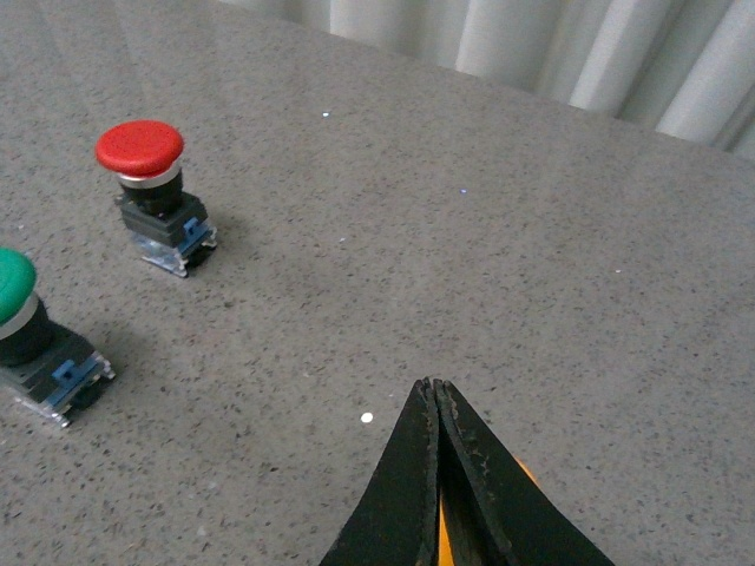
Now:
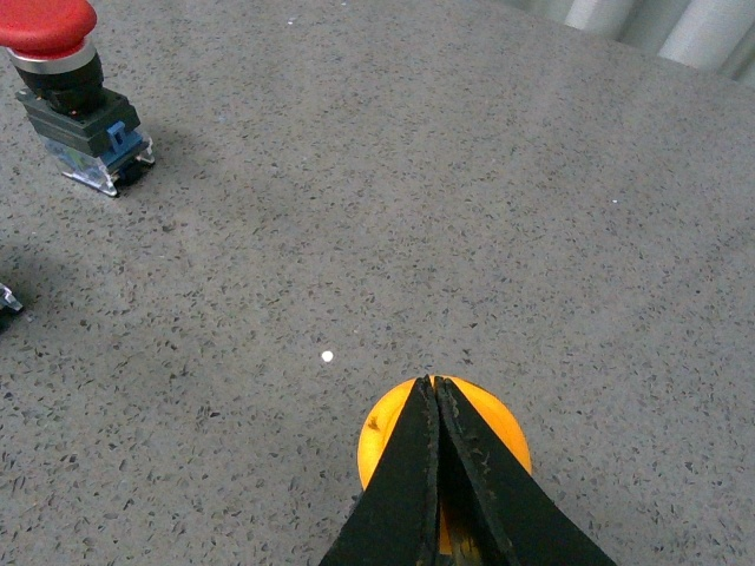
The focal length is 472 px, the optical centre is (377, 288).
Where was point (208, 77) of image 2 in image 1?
[257, 167]
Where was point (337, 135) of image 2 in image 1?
[370, 216]
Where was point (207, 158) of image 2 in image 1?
[259, 241]
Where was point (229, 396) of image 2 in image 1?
[285, 453]
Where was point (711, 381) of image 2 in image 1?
[710, 439]
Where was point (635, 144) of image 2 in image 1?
[635, 216]
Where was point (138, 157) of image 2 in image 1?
[204, 243]
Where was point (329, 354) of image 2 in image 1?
[369, 415]
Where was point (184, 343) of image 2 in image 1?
[246, 407]
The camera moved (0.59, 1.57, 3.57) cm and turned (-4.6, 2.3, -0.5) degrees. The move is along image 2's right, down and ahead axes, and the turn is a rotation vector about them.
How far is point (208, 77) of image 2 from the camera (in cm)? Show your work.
Match in image 1: (257, 167)
Lens distortion: small
With the camera's turn undone = (257, 167) rotated by (4.6, -2.3, 0.5) degrees = (235, 123)
Parallax in y = 123 - 77 = 46 px
Pixels from centre = 123 - 288 = -165 px
Depth = (focal length * move down - pixels from centre * move ahead) / parallax = (472 * 1.57 - (-165) * 3.57) / 46 = (741.04 - (-589.05)) / 46 = 1330.09 / 46 = 28.9 cm
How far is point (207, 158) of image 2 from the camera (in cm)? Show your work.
Match in image 1: (259, 241)
Lens distortion: small
With the camera's turn undone = (259, 241) rotated by (4.6, -2.3, 0.5) degrees = (238, 200)
Parallax in y = 200 - 158 = 42 px
Pixels from centre = 200 - 288 = -88 px
Depth = (focal length * move down - pixels from centre * move ahead) / parallax = (472 * 1.57 - (-88) * 3.57) / 42 = (741.04 - (-314.16)) / 42 = 1055.2 / 42 = 25.1 cm
